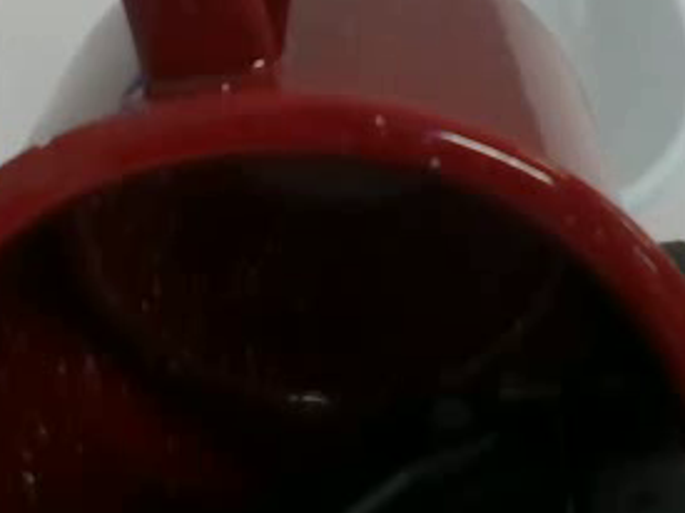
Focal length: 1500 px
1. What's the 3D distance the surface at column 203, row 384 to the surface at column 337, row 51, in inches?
Close to 3.1 inches.
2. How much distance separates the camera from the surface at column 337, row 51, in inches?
Around 5.7 inches.
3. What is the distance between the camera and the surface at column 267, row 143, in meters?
It's 0.128 meters away.
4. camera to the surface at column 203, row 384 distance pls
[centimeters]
Close to 21.0 centimeters.
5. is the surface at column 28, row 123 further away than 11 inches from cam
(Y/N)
Y.
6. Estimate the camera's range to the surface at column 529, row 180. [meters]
It's roughly 0.132 meters from the lens.
